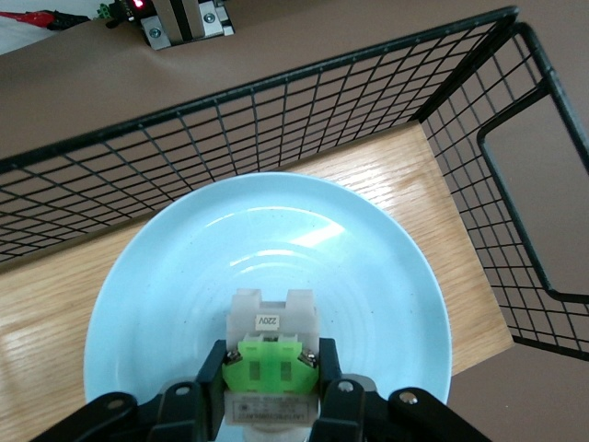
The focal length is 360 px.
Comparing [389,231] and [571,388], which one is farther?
[571,388]

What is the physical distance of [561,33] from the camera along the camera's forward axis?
0.448m

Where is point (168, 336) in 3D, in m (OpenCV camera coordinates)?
(-0.071, 0.062, 0.197)

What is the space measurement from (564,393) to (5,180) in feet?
1.870

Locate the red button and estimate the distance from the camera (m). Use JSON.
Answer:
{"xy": [269, 354], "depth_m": 0.134}

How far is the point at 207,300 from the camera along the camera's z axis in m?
0.203

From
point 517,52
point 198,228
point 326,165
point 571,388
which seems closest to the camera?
point 198,228

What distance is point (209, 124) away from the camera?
0.376m

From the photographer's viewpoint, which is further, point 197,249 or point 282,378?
point 197,249

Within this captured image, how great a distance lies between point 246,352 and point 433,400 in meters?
0.067

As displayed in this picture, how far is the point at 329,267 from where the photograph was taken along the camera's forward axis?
8.37 inches

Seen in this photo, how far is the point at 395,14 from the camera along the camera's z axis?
42.5cm

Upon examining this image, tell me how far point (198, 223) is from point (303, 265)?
0.214 feet

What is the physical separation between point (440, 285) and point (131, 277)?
0.179 metres

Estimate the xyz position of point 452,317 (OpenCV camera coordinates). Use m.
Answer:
(0.095, 0.056, 0.217)

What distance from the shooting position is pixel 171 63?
1.265ft

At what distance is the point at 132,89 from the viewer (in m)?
0.377

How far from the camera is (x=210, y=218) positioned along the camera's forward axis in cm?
20.3

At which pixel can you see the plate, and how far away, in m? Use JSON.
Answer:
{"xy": [185, 275], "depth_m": 0.202}
